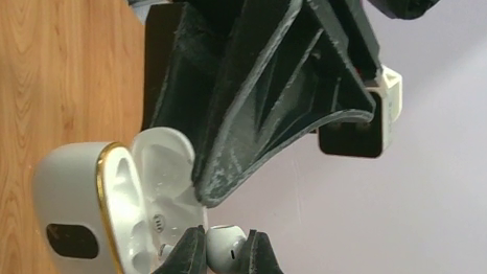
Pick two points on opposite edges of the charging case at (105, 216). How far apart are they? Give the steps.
Real span ≈ 5.0 cm
Opposite edges: (40, 230), (195, 199)
Apparent span = sqrt((195 - 40)^2 + (230 - 199)^2) = 158 px
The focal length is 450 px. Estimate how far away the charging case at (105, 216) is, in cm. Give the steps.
Distance from the camera = focal length * real span / apparent span = 450 * 5.0 / 158 = 14.2 cm
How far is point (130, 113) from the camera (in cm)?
70.6
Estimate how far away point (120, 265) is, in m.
0.139
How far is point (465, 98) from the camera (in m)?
0.673
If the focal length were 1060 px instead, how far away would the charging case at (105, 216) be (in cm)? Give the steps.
Distance from the camera = focal length * real span / apparent span = 1060 * 5.0 / 158 = 33.5 cm
